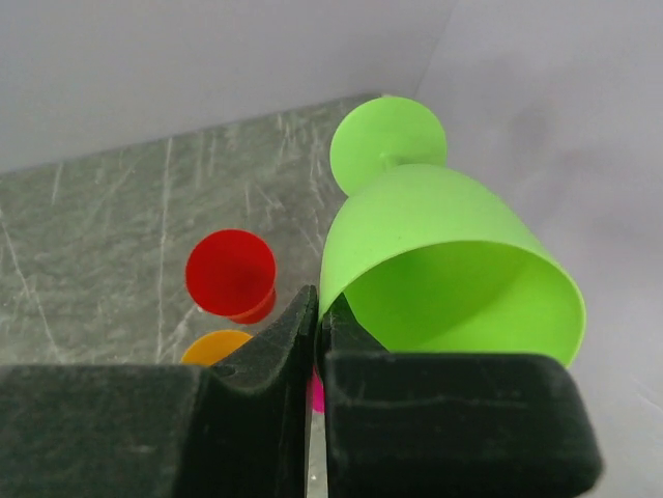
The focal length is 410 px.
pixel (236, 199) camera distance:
57.3 centimeters.
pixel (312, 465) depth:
8.6 centimeters.
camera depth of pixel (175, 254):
54.3 centimeters.
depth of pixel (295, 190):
58.6 centimeters.
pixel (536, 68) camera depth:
37.8 centimeters.
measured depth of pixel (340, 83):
59.3 centimeters.
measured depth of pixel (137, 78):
45.8 centimeters.
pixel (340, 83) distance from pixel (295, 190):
17.0 centimeters.
